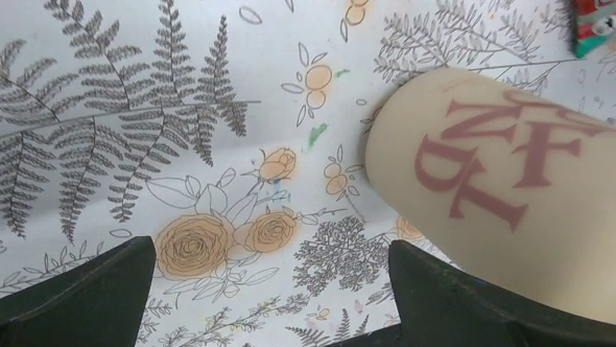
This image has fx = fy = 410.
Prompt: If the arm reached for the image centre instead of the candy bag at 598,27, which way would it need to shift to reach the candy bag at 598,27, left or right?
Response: right

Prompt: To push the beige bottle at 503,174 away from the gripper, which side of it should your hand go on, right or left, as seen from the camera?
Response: left

